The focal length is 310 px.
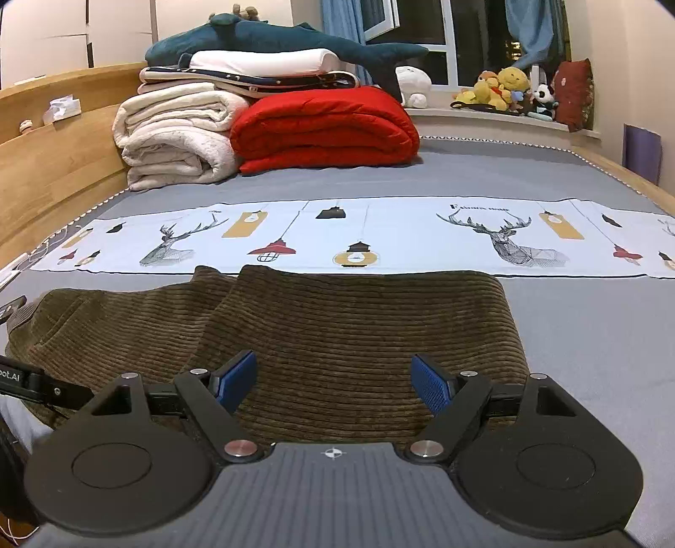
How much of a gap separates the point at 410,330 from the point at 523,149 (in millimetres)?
1254

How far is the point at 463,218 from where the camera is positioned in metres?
0.528

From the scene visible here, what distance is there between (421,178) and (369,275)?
1.800 feet

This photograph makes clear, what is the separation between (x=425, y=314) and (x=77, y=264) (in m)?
0.738

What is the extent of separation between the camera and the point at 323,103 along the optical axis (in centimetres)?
79.6

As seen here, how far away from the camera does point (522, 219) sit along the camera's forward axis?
1.665 feet

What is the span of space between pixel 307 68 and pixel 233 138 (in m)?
0.333

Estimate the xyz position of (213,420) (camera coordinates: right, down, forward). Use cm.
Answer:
(-2.9, 3.3, 6.6)

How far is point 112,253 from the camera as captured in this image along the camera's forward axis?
0.582 m

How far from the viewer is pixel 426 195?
64.7 centimetres

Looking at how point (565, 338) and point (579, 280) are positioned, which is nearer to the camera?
point (565, 338)

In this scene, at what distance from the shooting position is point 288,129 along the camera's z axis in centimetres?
86.1

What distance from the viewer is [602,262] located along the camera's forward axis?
360mm

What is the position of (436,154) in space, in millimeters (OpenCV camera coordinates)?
(362, -453, 1009)

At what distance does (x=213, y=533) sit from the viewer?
34 millimetres

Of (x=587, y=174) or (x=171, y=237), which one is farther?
(x=587, y=174)

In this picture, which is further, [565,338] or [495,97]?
[495,97]

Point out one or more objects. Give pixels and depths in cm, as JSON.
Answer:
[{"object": "grey-sheeted bed", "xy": [485, 177], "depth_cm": 75.2}, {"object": "rolled cream blanket", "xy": [177, 139], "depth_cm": 90.8}, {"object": "blue plush shark", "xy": [274, 42], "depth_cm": 89.1}, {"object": "folded red quilt", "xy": [325, 127], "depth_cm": 84.1}]
